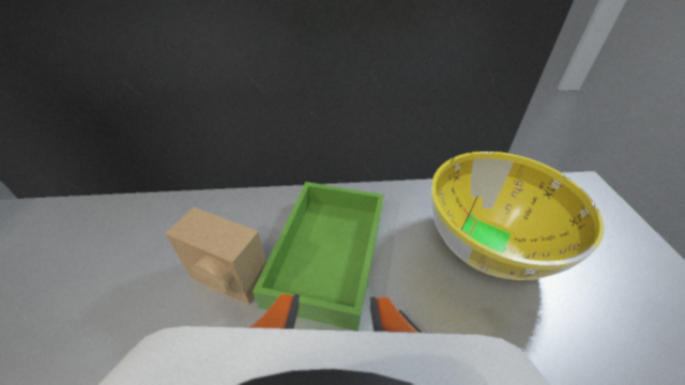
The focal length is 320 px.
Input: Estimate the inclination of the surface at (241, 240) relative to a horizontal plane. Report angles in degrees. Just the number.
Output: 1
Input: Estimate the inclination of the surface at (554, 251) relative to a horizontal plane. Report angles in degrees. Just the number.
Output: 54
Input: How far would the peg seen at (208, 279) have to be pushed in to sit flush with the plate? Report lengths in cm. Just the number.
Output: 1.3
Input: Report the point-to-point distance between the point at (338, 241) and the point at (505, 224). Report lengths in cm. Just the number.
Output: 22.3
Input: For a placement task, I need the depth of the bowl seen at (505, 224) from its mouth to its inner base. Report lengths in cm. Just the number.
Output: 8.0
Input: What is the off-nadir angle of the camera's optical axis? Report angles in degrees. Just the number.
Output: 47
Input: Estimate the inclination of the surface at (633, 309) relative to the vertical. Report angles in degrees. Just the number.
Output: 90
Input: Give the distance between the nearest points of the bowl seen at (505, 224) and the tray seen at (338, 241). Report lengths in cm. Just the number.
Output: 6.4
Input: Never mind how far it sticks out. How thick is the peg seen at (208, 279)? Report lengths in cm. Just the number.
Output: 4.1
